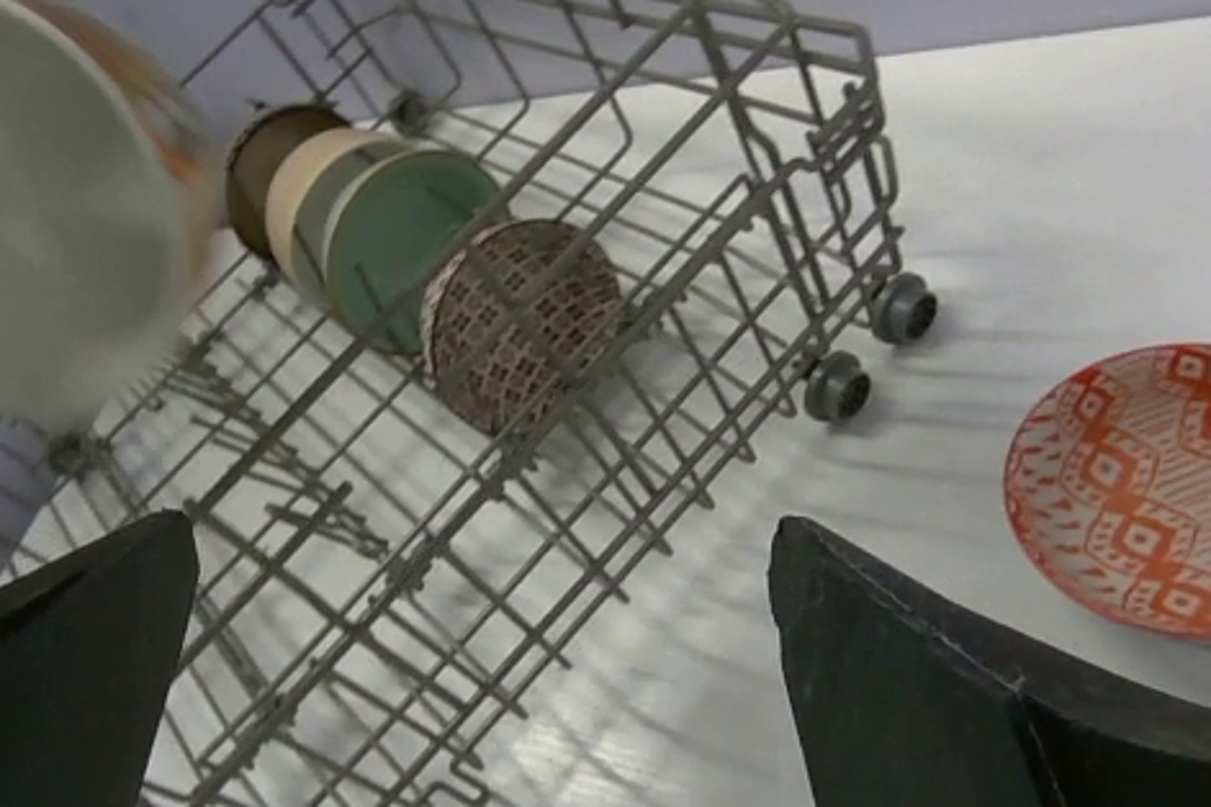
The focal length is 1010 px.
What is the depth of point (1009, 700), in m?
0.079
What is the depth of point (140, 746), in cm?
12.9
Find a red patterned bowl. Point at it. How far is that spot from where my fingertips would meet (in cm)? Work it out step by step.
Where the fingertips would meet: pixel (474, 539), depth ≈ 14.9 cm
Red patterned bowl: pixel (1173, 489), depth ≈ 39.4 cm
Forward = object depth - fingertip depth = 39.4 - 14.9 = 24.5 cm
Right of the fingertips ≈ 26.7 cm
Down from the fingertips ≈ 1.2 cm
Distance = sqrt(forward^2 + right^2 + down^2) = sqrt(24.5^2 + 26.7^2 + 1.2^2) = 36.3 cm
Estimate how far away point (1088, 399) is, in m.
0.395
